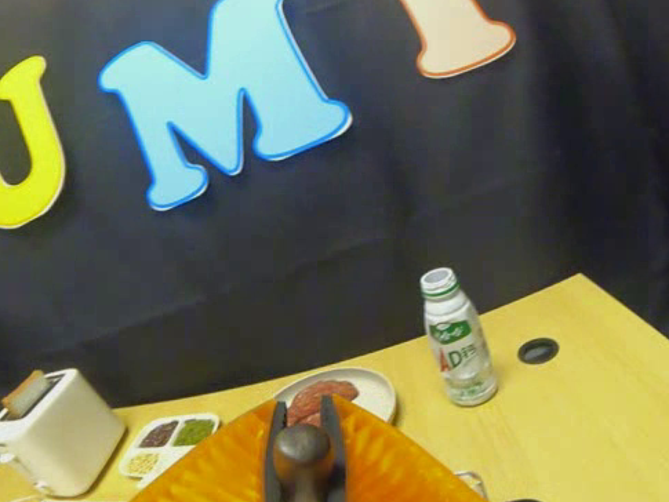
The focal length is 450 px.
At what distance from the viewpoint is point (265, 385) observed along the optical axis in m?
0.724

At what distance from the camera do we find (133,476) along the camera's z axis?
525 mm

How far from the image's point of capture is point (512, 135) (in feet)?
2.048

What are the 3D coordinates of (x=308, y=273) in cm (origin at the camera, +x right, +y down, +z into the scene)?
(-4.0, 4.1, 69.9)

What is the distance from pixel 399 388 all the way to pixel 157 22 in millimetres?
718

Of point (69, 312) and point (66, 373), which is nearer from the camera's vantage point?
point (66, 373)

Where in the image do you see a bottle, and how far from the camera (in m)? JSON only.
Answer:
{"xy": [458, 337], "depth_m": 0.443}

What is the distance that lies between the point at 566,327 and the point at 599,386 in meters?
0.148

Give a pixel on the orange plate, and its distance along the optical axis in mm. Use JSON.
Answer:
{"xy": [226, 482], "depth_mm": 87}

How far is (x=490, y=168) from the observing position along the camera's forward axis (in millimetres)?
641

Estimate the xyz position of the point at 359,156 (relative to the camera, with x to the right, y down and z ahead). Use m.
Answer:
(0.037, -0.157, 0.642)

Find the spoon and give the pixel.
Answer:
(302, 482)

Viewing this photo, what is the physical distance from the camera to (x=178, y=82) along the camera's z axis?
613mm

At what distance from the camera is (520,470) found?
0.364 m

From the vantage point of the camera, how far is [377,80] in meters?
0.608

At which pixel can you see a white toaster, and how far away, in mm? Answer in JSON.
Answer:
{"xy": [54, 429], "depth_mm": 524}

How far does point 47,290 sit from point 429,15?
850mm

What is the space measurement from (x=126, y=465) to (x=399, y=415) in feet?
1.342

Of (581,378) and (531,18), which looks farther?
(531,18)

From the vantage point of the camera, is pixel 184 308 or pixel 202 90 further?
pixel 184 308

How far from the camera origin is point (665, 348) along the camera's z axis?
42.3 cm

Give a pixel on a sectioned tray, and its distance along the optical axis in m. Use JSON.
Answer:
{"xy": [168, 444], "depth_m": 0.591}
